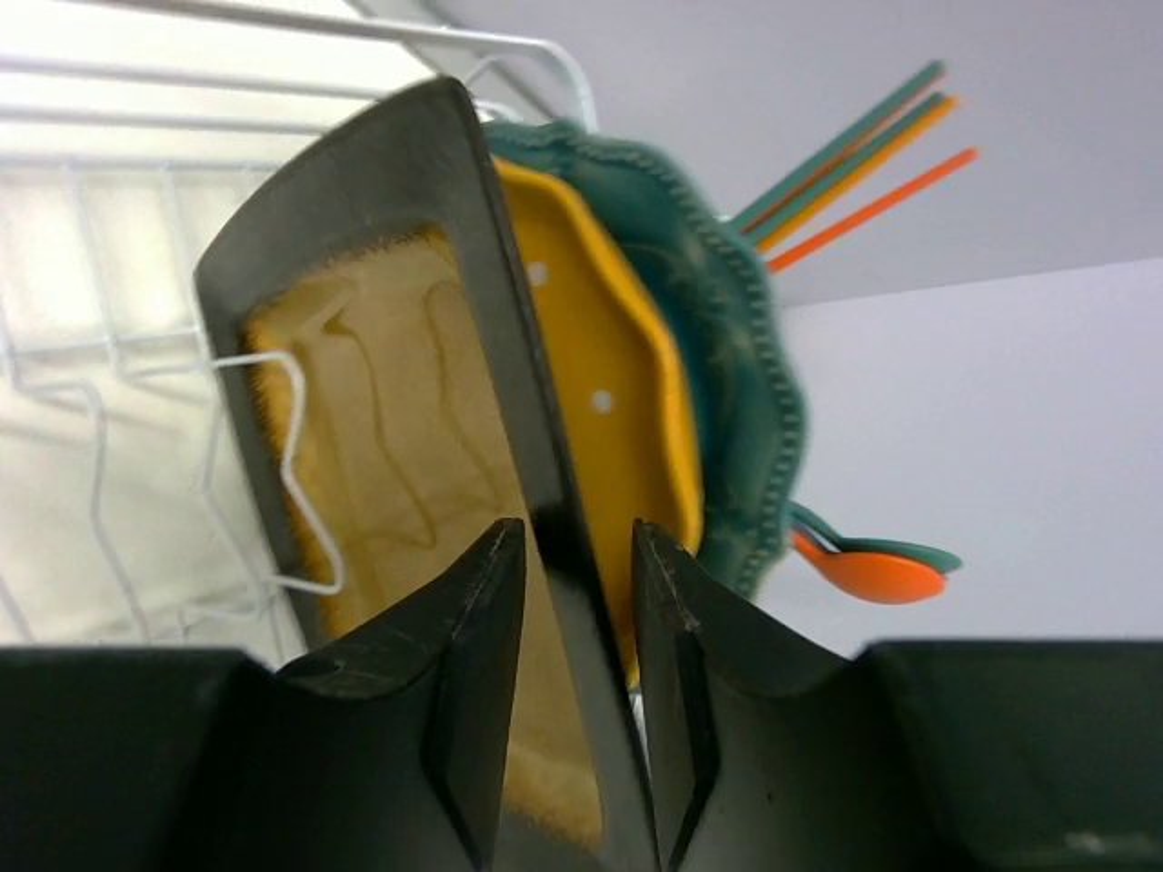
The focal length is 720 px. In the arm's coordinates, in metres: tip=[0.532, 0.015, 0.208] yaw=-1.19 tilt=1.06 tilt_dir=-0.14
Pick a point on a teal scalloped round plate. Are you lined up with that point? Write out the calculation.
Teal scalloped round plate: pixel (704, 277)
Spot straight below the gripper: (425, 510)
Offset right in the picture ≈ 0.064 m
Offset up in the picture ≈ 0.065 m
Picture right, in the arm's axes = (cos(yaw), sin(yaw)) = (cos(-1.19), sin(-1.19)) = (0.372, -0.928)
Picture up, in the arm's axes = (-sin(yaw), cos(yaw)) = (0.928, 0.372)
Move = offset right × picture right + offset up × picture up = 0.064 × (0.372, -0.928) + 0.065 × (0.928, 0.372) = (0.084, -0.035) m
New position = tip + move = (0.532, 0.015) + (0.084, -0.035) = (0.616, -0.020) m
Length of the move = √(0.084² + (-0.035)²) = 0.091 m
Lined up (within 0.02 m)? 0.091 ≥ 0.02, so no
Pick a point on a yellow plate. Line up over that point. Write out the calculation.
Yellow plate: pixel (615, 364)
Spot straight below the gripper: (425, 510)
Offset right in the picture ≈ 0.038 m
Offset up in the picture ≈ 0.040 m
Picture right, in the arm's axes = (cos(yaw), sin(yaw)) = (cos(-1.19), sin(-1.19)) = (0.372, -0.928)
Picture up, in the arm's axes = (-sin(yaw), cos(yaw)) = (0.928, 0.372)
Move = offset right × picture right + offset up × picture up = 0.038 × (0.372, -0.928) + 0.040 × (0.928, 0.372) = (0.051, -0.020) m
New position = tip + move = (0.532, 0.015) + (0.051, -0.020) = (0.583, -0.005) m
Length of the move = √(0.051² + (-0.020)²) = 0.055 m
Lined up before the move (within 0.02 m)? 0.055 ≥ 0.02, so no
